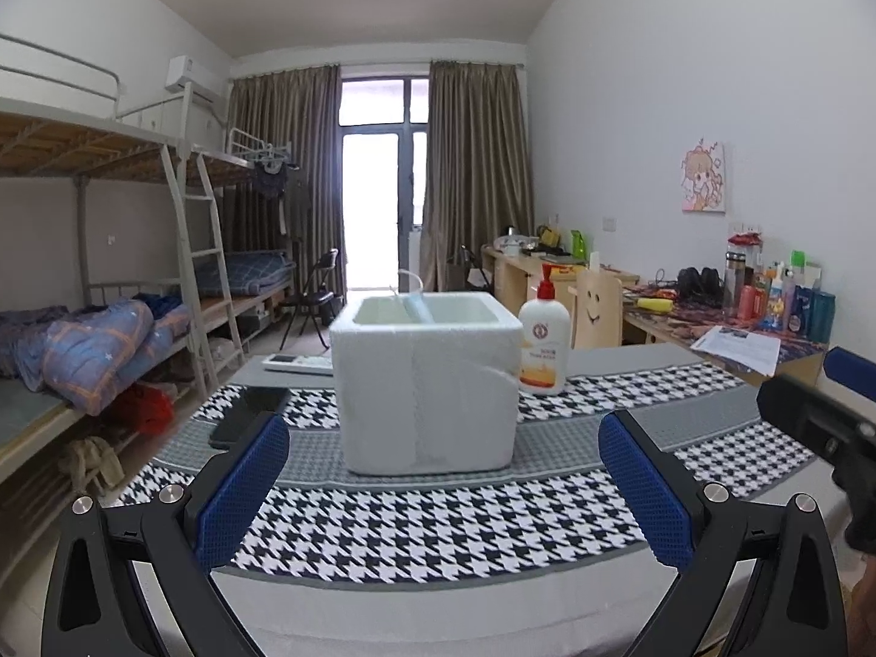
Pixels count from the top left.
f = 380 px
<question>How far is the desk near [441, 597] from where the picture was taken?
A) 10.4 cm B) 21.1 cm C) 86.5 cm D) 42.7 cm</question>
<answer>B</answer>
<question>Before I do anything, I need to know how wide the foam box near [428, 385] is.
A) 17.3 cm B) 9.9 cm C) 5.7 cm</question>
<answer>A</answer>
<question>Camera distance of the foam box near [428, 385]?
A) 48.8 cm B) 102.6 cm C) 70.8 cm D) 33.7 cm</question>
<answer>D</answer>
